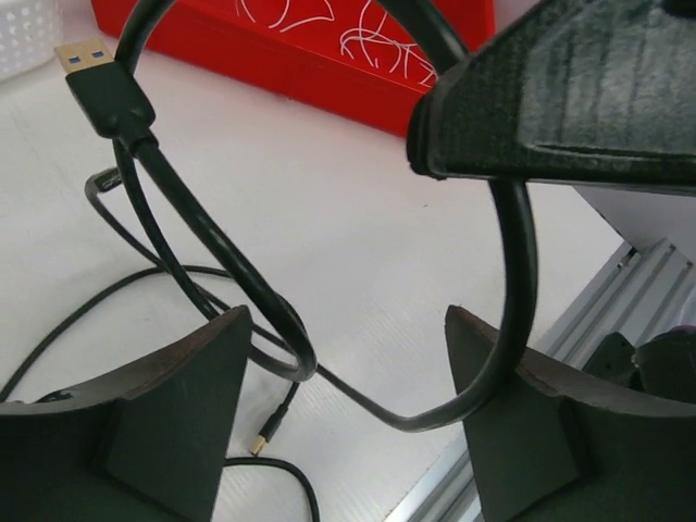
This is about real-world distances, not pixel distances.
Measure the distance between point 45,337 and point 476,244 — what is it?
39.5 cm

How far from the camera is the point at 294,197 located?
1.356 feet

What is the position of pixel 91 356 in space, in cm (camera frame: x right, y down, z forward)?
(-18.2, 6.2, 29.7)

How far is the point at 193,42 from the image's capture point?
418 mm

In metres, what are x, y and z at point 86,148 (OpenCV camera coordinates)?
(-0.229, -0.104, 0.367)

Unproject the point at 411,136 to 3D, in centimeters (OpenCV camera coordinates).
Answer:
(1.0, -2.2, 7.1)

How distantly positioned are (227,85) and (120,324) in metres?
0.277

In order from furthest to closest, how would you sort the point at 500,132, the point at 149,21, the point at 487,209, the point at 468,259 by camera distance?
the point at 487,209 > the point at 468,259 > the point at 149,21 > the point at 500,132

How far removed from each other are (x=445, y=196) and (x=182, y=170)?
276 mm

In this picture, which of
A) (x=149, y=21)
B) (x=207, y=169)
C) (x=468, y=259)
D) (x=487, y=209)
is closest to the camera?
(x=149, y=21)

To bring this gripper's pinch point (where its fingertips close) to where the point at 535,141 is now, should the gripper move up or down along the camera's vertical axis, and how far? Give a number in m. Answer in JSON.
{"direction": "up", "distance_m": 0.035}

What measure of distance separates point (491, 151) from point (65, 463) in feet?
0.241

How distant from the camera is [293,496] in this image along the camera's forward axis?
0.298 m

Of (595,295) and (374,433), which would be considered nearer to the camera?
(374,433)

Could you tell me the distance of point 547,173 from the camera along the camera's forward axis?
62 millimetres

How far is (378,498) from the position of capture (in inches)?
12.41

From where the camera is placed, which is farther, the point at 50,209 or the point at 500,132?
the point at 50,209

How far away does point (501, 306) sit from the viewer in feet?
1.429

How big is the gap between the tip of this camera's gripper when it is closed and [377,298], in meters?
0.244

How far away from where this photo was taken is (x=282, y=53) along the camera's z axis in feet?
1.343

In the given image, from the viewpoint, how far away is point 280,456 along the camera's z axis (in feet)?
1.006

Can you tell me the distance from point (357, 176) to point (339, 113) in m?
0.083

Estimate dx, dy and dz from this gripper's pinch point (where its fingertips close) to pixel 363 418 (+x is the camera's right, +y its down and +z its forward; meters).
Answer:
(0.012, 0.102, 0.189)

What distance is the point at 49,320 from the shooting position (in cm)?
29.8

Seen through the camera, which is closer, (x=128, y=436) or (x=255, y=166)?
(x=128, y=436)

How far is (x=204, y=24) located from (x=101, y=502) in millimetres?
432

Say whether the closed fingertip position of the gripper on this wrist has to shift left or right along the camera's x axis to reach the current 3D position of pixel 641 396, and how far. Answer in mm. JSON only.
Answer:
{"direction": "right", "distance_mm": 52}
